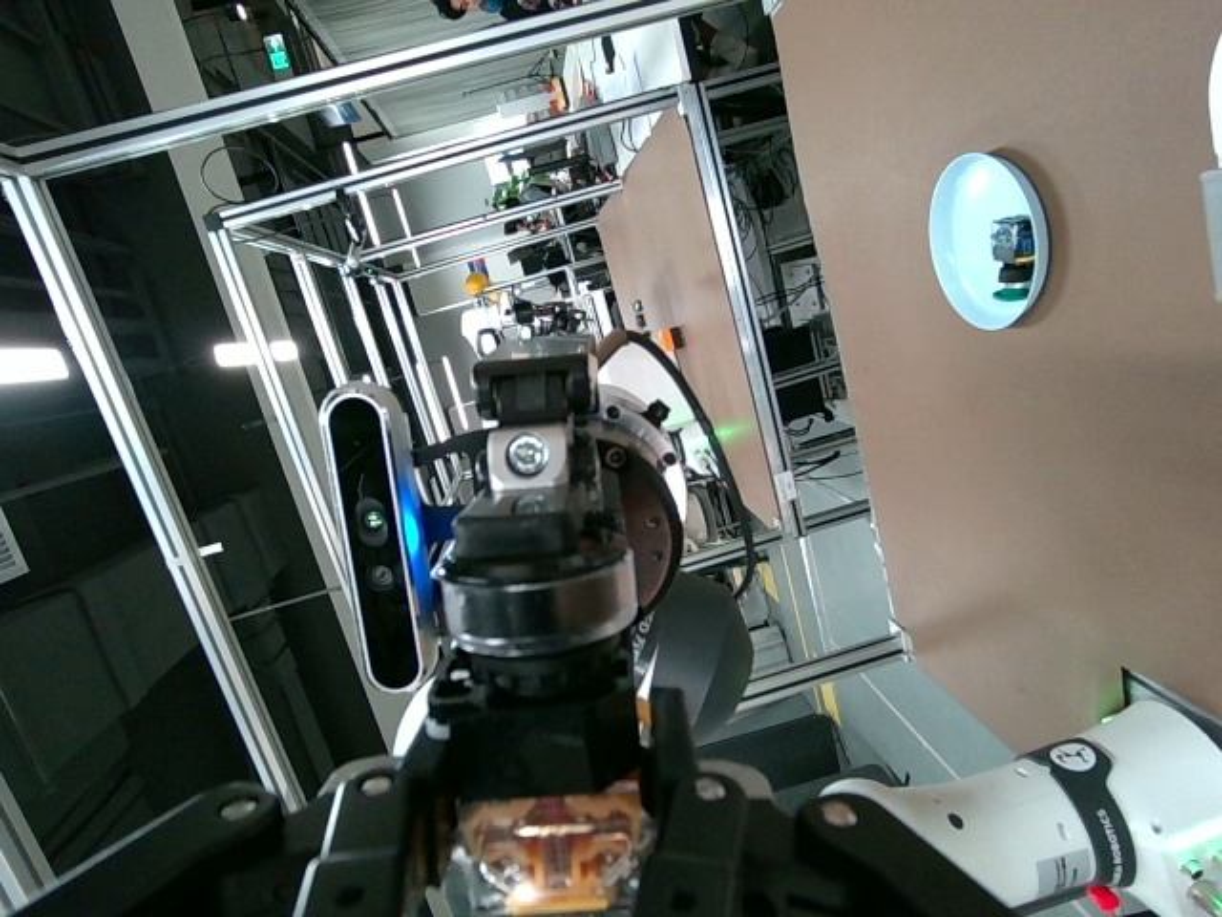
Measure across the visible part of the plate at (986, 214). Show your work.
Physical span ≈ 18.1 cm
Opposite edges: (981, 152), (997, 329)
Span in the image = √((997 − 981)² + (329 − 152)²) = 178 px
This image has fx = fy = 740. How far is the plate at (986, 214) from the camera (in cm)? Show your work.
Depth = focal length × physical span ÷ span in the image = 740 × 18.1 ÷ 178 = 75.2 cm
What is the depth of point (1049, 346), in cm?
74.1
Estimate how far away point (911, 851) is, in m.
0.100
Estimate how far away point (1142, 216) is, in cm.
58.6
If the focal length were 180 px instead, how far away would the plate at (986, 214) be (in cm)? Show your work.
Depth = focal length × physical span ÷ span in the image = 180 × 18.1 ÷ 178 = 18.3 cm
